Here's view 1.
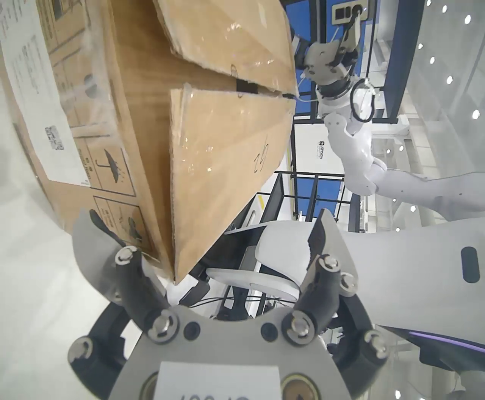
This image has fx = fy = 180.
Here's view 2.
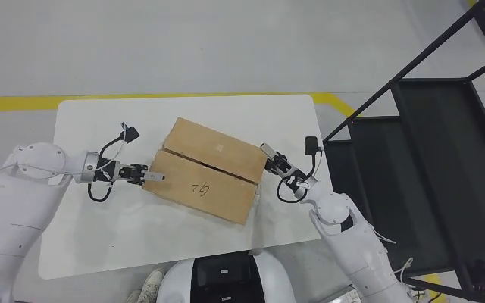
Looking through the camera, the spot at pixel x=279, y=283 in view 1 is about 50.4 cm away.
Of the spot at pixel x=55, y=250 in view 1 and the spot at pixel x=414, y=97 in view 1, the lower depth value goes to the spot at pixel x=55, y=250 in view 1.
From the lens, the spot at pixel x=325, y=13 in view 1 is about 78.4 cm away.
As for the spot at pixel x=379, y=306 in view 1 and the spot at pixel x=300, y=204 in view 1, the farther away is the spot at pixel x=300, y=204 in view 1.
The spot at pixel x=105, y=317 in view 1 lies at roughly 7.4 cm from the camera.
